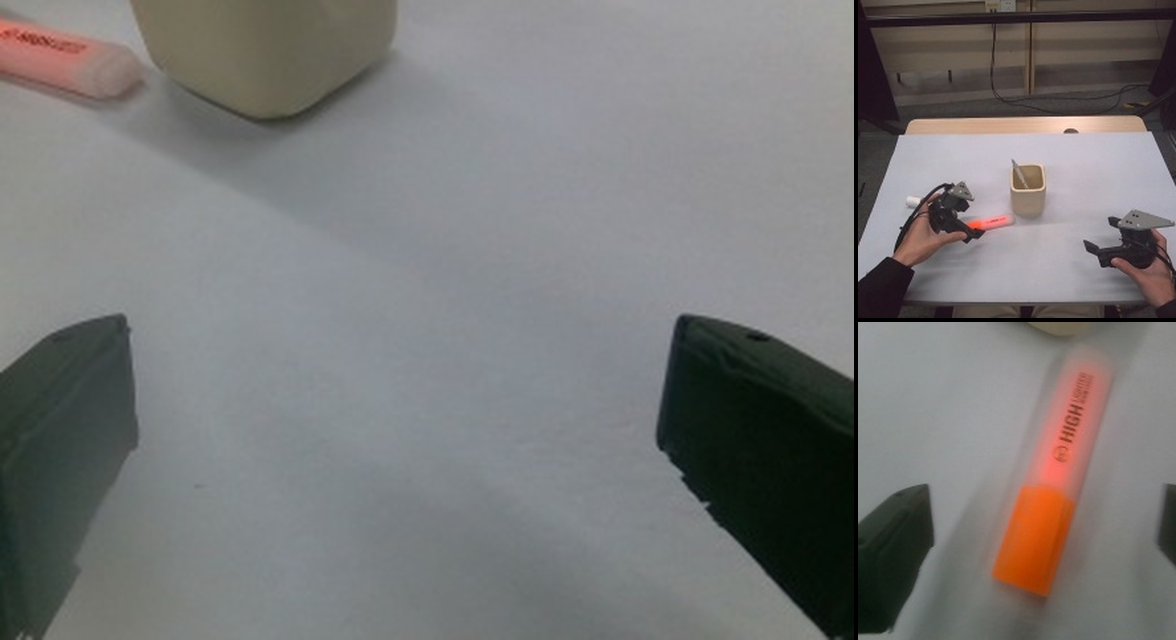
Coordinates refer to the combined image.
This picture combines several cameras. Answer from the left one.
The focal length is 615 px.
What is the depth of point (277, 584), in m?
0.126
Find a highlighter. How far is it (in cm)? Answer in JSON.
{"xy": [26, 51], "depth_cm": 24.7}
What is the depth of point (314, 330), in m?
0.166
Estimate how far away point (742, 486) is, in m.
0.078
